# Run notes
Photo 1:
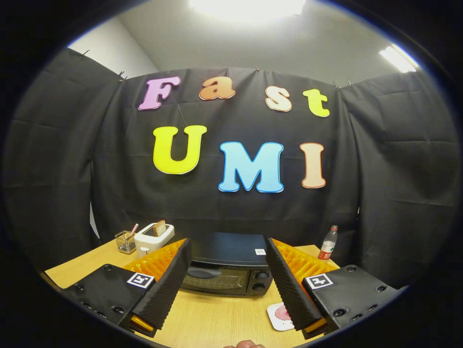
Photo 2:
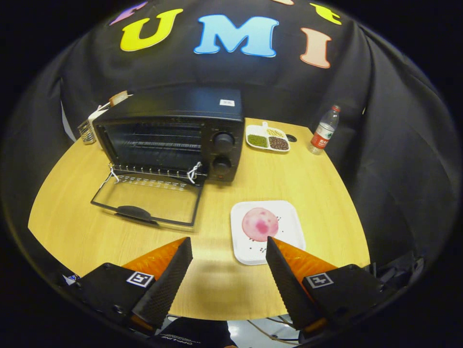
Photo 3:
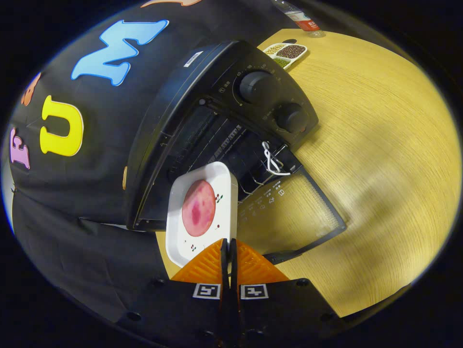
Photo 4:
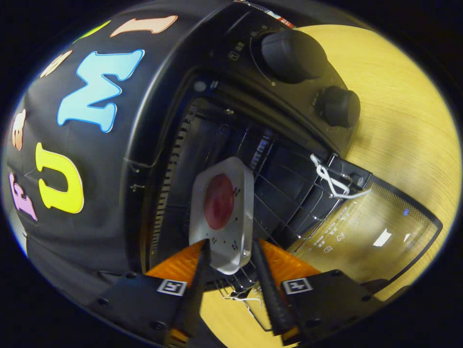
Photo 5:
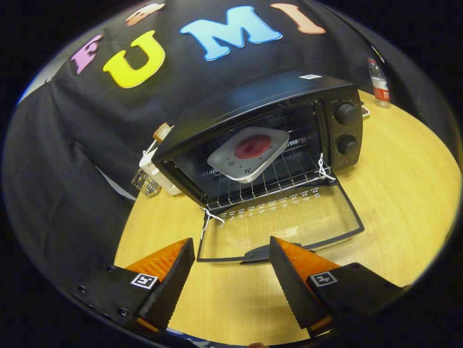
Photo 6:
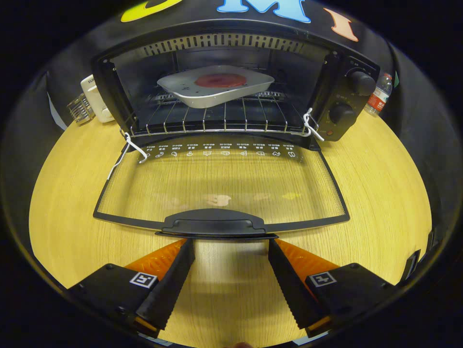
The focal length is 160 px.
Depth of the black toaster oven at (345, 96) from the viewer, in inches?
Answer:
5.0 inches.
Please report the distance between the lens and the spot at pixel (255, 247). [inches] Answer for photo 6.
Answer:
5.6 inches.
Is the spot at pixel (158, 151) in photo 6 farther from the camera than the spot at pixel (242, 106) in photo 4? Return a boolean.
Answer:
True
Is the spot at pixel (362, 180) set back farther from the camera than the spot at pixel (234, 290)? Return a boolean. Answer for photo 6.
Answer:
True
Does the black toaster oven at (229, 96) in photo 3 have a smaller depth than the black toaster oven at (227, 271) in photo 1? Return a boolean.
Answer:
True
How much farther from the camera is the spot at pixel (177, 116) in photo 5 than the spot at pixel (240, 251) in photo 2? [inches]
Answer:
13.2 inches.
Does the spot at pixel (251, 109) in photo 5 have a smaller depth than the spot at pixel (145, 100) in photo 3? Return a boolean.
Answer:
True
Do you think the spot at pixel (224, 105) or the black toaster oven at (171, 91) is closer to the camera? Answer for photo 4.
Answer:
The black toaster oven at (171, 91).
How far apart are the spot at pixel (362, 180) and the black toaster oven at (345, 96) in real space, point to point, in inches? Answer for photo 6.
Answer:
6.2 inches.
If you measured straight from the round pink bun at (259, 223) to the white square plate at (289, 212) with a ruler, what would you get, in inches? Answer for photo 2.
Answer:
3.3 inches.
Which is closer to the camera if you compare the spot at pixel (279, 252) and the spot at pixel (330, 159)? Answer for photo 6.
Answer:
The spot at pixel (279, 252).
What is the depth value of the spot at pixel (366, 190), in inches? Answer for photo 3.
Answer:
5.7 inches.
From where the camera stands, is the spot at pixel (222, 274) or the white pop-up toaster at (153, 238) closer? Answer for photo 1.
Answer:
The spot at pixel (222, 274).
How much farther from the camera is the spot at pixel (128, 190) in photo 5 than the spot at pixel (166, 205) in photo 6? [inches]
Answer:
26.0 inches.
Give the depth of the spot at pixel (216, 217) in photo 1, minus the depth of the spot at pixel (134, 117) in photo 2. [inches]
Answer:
21.2 inches.
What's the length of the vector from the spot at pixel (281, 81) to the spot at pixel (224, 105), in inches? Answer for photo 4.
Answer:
1.4 inches.
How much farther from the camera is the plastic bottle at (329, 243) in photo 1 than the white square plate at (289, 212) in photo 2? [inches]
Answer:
6.2 inches.
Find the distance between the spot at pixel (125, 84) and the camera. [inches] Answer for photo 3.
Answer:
13.6 inches.
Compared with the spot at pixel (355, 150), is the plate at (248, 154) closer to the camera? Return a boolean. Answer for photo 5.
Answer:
False
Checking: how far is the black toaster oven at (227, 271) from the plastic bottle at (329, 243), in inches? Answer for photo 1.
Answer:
18.2 inches.
